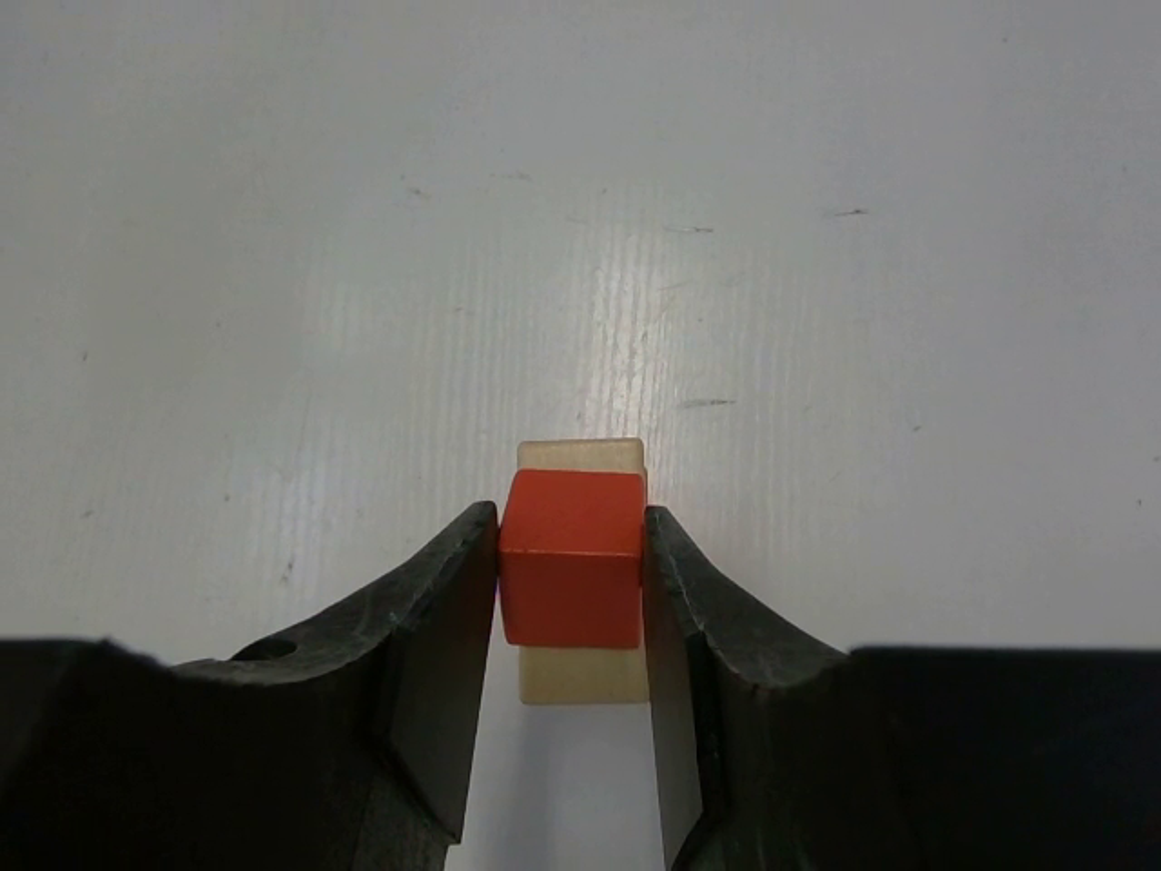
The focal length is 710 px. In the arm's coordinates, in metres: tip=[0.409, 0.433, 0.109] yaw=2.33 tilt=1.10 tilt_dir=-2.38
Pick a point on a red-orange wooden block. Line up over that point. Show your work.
Red-orange wooden block: at (574, 525)
Going straight down, the gripper lands at: (568, 521)
Gap right in the picture ≈ 0.001 m
Gap up in the picture ≈ -0.001 m
Picture right, in the arm's axes = (cos(yaw), sin(yaw)) = (cos(2.33), sin(2.33)) = (-0.688, 0.725)
Picture up, in the arm's axes = (-sin(yaw), cos(yaw)) = (-0.725, -0.688)
Move = gap right · picture right + gap up · picture up = 0.001 · (-0.688, 0.725) + (-0.001) · (-0.725, -0.688) = (0.000, 0.001) m
Goal = tip + move = (0.409, 0.433) + (0.000, 0.001) = (0.409, 0.434) m
Length of the move = √(0.000² + 0.001²) = 0.001 m
Lined up before the move (within 0.02 m)? 0.001 < 0.02, so yes
